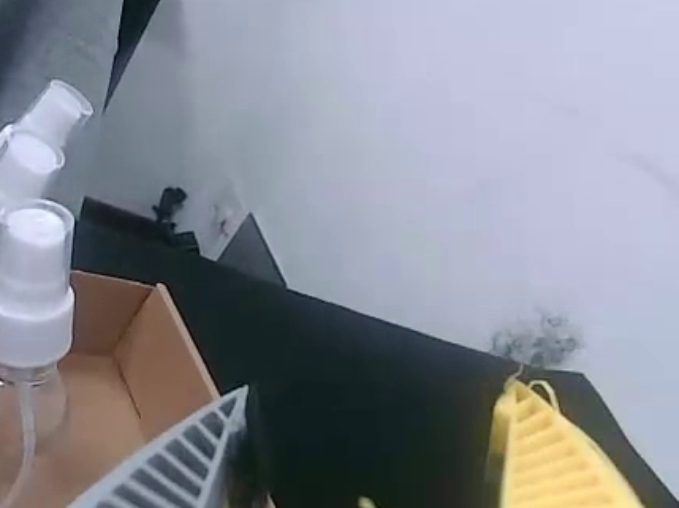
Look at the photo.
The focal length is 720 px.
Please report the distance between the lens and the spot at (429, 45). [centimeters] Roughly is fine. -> Around 125 cm
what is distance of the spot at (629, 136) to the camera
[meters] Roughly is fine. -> Around 0.90 m
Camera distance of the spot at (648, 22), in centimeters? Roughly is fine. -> Around 92 cm
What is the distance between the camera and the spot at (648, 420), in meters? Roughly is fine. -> Around 0.79 m
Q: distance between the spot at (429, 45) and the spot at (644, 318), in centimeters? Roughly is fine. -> Around 64 cm
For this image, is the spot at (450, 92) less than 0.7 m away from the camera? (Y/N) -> N
